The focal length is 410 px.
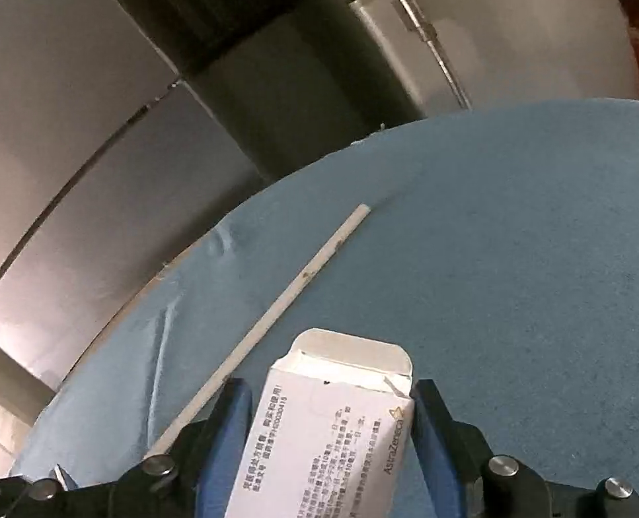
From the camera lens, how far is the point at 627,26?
566 millimetres

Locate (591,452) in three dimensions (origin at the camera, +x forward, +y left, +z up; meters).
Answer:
(0.108, -0.097, -0.067)

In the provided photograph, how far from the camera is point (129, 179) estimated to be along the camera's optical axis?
1.681ft

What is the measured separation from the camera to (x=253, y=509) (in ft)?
0.29

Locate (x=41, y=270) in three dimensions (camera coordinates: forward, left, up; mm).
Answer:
(535, 439, -12)

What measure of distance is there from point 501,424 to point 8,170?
0.64 meters

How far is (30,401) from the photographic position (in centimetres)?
75.7

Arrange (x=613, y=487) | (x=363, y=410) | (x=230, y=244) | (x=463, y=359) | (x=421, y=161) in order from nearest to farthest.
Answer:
(x=613, y=487)
(x=363, y=410)
(x=463, y=359)
(x=421, y=161)
(x=230, y=244)

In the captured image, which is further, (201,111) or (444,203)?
(201,111)

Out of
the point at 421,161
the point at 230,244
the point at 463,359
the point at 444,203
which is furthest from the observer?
the point at 230,244

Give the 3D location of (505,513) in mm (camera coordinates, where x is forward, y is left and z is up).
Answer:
(59, -35, -47)

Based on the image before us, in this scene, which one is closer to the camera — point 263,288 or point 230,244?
point 263,288

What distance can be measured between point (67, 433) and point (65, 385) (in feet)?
0.40

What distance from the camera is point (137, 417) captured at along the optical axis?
0.948 ft

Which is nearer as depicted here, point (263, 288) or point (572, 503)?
point (572, 503)

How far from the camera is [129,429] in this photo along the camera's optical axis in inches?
11.11

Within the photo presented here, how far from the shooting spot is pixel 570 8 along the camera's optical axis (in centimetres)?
52.7

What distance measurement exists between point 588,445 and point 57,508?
160mm

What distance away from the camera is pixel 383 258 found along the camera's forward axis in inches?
9.98

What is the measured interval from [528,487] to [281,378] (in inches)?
2.81

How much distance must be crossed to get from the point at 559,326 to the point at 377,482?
0.359 ft

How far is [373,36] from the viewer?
51.7cm

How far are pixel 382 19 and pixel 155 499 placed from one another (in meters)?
0.59
